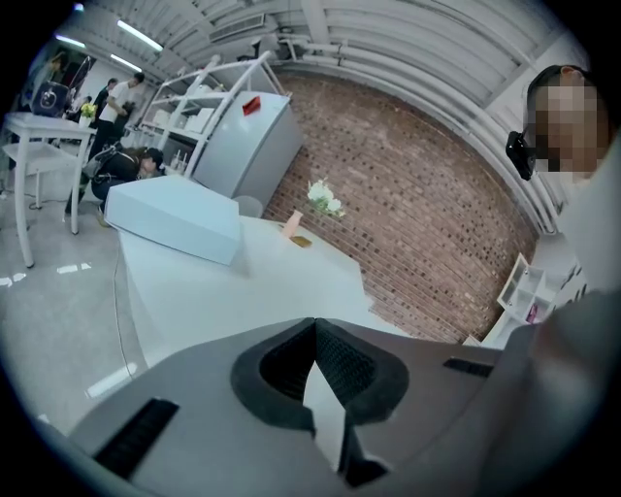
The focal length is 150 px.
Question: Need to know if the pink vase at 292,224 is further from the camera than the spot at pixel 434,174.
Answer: no

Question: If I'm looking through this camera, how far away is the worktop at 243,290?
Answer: ~22.7 centimeters

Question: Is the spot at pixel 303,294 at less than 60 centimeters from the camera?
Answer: yes

